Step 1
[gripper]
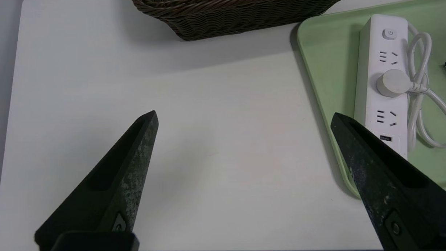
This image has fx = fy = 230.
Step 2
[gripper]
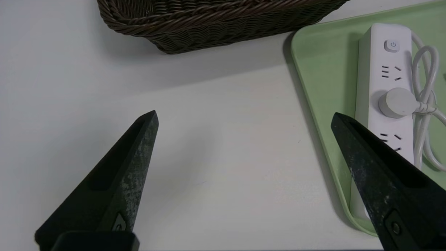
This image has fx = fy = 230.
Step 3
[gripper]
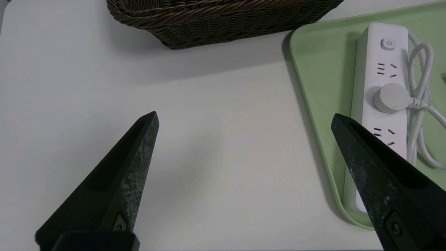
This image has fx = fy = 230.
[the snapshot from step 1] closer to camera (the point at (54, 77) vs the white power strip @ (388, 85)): white power strip @ (388, 85)
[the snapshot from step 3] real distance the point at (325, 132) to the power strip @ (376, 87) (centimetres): 8
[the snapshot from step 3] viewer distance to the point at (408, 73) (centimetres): 27
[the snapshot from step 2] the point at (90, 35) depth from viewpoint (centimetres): 34
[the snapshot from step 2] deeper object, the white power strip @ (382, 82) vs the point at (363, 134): white power strip @ (382, 82)
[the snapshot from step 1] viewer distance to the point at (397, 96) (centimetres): 27
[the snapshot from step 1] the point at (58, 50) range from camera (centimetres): 37
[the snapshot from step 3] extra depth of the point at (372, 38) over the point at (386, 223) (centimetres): 21
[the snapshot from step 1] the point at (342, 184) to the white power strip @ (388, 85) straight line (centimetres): 13
